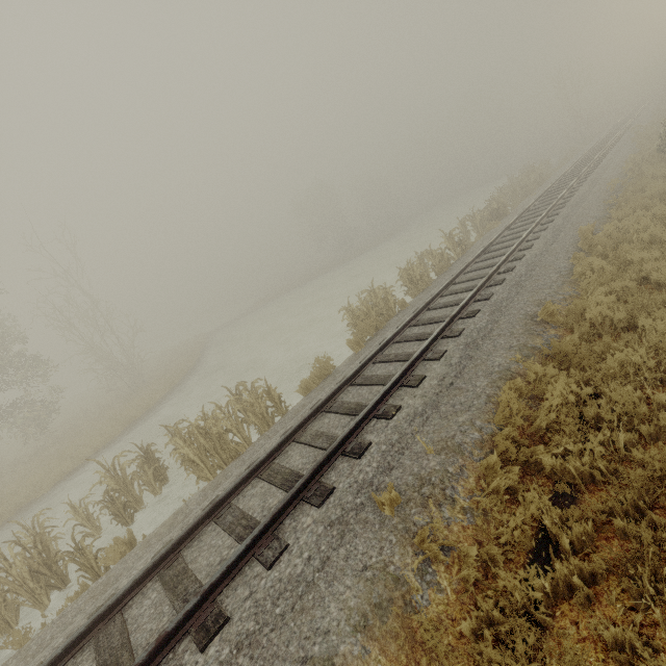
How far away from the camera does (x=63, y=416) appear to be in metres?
31.9

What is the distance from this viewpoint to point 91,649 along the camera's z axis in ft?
14.7

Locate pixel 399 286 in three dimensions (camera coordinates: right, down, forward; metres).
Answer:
(3.92, -2.74, 19.73)

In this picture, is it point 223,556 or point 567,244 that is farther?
point 567,244

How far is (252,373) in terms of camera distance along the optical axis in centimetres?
1722

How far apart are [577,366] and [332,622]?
18.5 ft

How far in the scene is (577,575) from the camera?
10.3 feet

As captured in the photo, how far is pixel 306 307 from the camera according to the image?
28969 millimetres

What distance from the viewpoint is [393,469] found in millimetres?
5121

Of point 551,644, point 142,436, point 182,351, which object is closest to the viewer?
point 551,644

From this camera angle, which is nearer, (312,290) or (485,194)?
(312,290)

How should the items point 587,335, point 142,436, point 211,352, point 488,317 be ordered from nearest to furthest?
point 587,335 < point 488,317 < point 142,436 < point 211,352

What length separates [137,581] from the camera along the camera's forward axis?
5055 millimetres

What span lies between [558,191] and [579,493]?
19315mm

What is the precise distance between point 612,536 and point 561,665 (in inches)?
54.8

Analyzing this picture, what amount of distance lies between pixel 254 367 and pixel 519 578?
52.3ft

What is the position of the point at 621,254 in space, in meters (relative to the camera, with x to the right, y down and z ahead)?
(7.08, -1.93, 8.16)

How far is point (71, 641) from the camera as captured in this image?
14.7ft

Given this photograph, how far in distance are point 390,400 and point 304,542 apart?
309 centimetres

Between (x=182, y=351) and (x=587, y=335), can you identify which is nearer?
(x=587, y=335)
